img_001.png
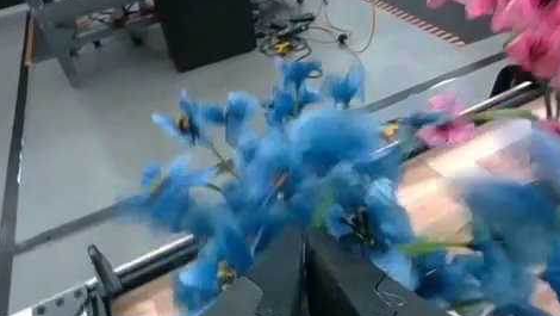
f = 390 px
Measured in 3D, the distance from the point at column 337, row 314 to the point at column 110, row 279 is 1.4 ft.
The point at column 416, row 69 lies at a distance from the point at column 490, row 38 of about 2.0 ft.
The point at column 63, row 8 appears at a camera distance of 8.0 ft.
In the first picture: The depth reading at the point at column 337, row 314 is 0.2 ft.
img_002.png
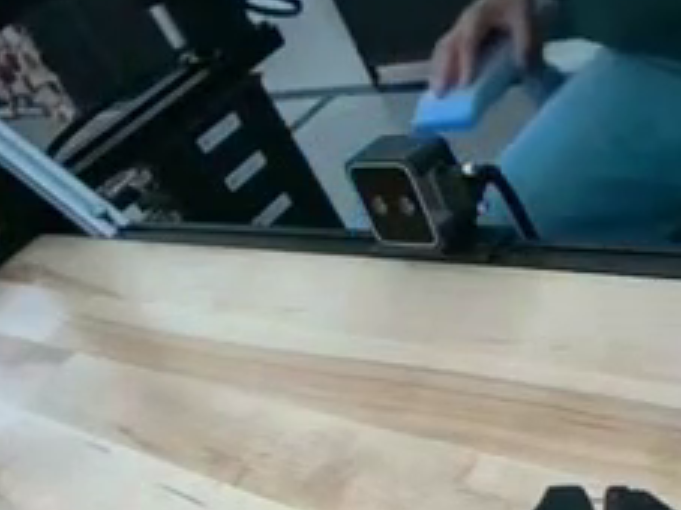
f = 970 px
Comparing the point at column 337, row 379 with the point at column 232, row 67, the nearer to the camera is the point at column 337, row 379.
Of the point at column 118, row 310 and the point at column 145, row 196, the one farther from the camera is the point at column 145, row 196.
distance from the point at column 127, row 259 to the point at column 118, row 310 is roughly 0.2 ft
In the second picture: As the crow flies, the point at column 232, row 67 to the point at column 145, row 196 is 0.5 ft.
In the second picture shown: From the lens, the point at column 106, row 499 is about 1.4 ft away.
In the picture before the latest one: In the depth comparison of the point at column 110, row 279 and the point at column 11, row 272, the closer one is the point at column 110, row 279.
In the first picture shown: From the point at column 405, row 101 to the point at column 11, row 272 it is 6.7 ft.
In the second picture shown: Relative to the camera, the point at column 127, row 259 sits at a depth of 2.1 ft.
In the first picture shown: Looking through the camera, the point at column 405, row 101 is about 7.0 ft away.
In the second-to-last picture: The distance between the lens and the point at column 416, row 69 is 7.8 ft.
